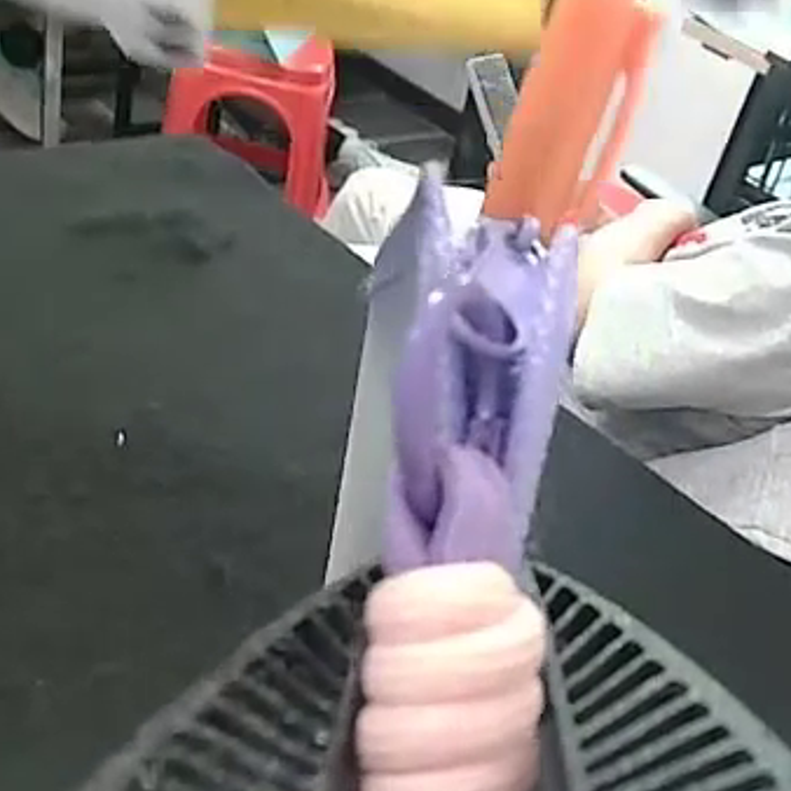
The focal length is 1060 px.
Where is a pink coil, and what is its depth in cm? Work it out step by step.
Pixel: (455, 656)
Endpoints: (362, 761), (537, 769)
Size in pixels = √((537 − 362)² + (769 − 761)²) = 175 px
Real size ≈ 1.7 cm
Distance = focal length × real size ÷ size in pixels = 1060 × 1.7 ÷ 175 = 10.3 cm
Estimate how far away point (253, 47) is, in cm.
199.0
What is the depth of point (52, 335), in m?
0.603
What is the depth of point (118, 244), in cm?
69.6
